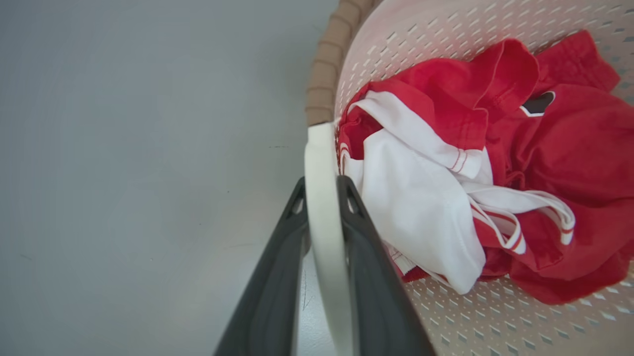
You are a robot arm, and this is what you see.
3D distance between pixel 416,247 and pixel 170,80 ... 23.9 cm
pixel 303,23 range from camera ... 21.1 cm
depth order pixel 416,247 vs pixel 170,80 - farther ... pixel 170,80
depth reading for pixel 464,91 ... 16.5 cm
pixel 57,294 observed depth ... 22.0 cm
